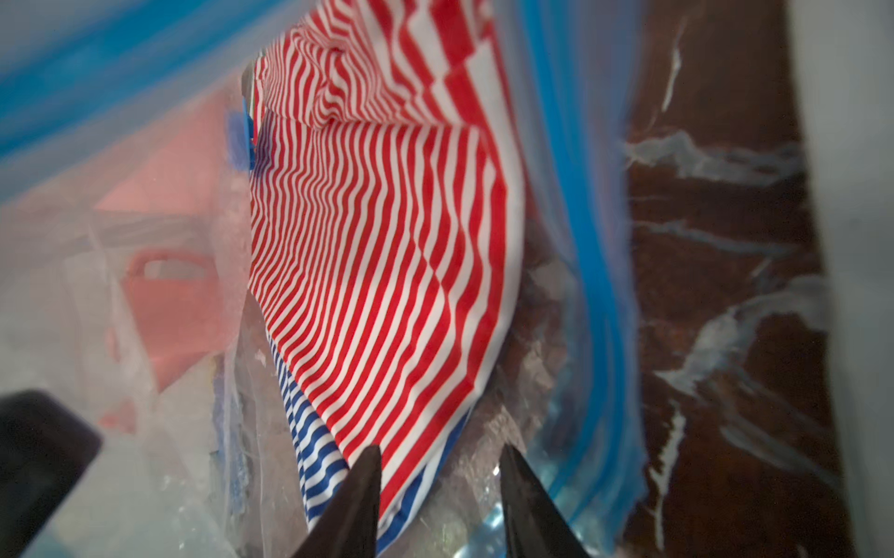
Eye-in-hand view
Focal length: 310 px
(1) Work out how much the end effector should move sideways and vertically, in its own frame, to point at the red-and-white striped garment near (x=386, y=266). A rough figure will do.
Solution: Left: 2cm; up: 3cm.
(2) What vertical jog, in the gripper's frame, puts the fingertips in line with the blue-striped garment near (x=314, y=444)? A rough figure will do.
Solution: Down: 7cm.
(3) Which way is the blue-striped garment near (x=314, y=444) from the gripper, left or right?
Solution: Left.
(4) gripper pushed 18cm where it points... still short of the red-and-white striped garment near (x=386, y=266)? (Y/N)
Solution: N.
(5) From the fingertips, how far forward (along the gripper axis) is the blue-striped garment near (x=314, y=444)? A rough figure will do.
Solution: 5cm.
